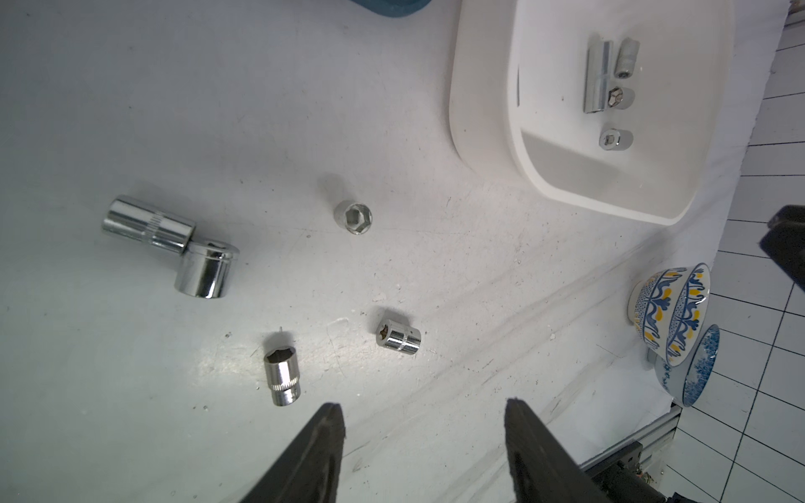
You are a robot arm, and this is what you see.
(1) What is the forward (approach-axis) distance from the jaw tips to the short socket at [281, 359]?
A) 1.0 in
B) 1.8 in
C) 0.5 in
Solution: B
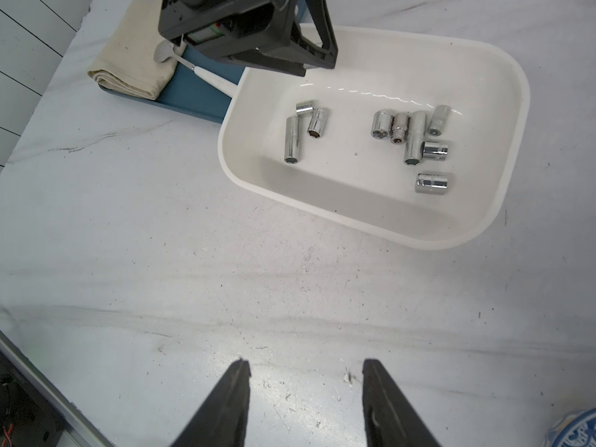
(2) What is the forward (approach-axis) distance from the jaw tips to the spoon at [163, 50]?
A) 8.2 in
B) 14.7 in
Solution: B
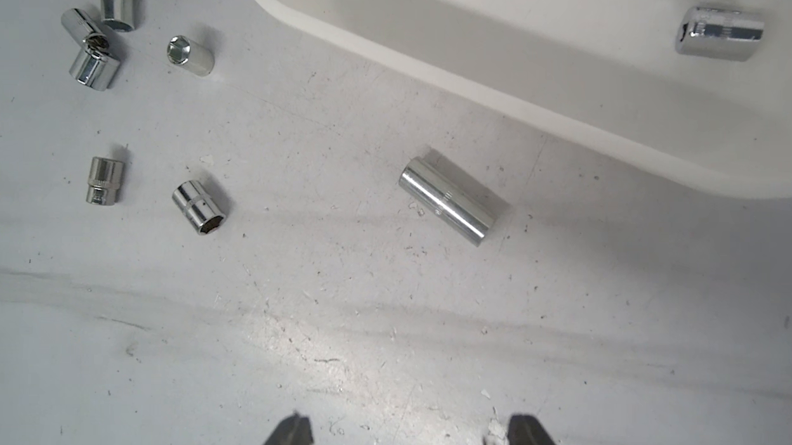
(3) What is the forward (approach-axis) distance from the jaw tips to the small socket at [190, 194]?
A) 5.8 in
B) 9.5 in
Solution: A
